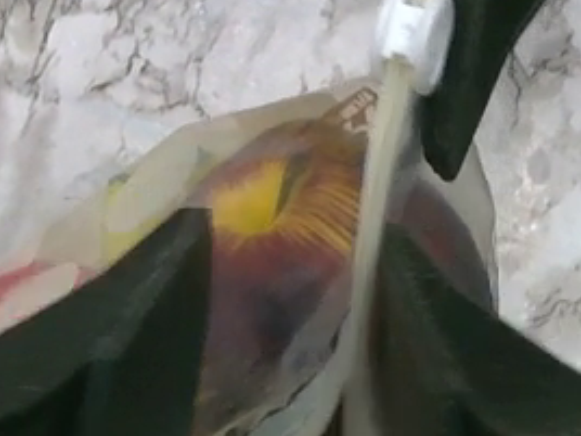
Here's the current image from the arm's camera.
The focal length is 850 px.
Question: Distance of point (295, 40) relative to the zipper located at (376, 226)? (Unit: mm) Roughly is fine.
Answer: The vector from the zipper located at (376, 226) to point (295, 40) has a length of 261mm.

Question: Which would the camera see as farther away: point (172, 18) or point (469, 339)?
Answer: Seen from the camera, of point (172, 18) and point (469, 339) the further one is point (172, 18).

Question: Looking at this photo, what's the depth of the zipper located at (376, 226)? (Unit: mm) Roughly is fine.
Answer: The zipper located at (376, 226) sits 141mm from the camera.

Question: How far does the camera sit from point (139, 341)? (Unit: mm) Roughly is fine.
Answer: Point (139, 341) lies at roughly 97mm from the camera.

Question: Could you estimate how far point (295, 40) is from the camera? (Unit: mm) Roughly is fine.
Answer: In this image, the depth of point (295, 40) is roughly 388mm.

